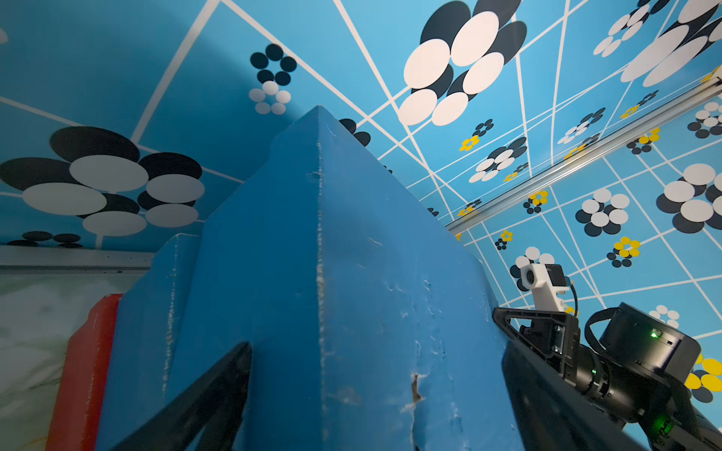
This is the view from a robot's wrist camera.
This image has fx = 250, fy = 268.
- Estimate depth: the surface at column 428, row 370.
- 11.9 centimeters
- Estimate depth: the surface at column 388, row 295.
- 11.8 centimeters
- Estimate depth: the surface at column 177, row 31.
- 18.5 centimeters
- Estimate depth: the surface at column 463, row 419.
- 12.7 centimeters
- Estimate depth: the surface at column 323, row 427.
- 7.1 centimeters
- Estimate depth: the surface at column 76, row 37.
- 17.0 centimeters
